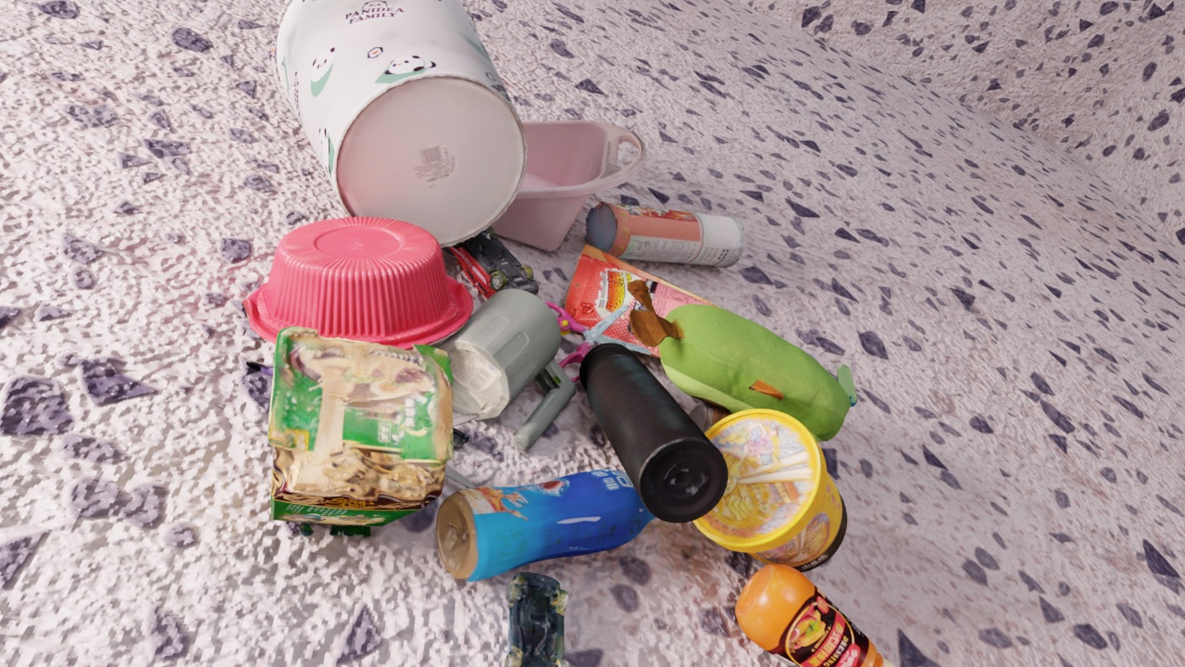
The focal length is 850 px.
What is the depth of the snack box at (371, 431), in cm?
58.3
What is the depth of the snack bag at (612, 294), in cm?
94.4
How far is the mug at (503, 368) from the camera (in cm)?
76.4
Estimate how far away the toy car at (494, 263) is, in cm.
89.5
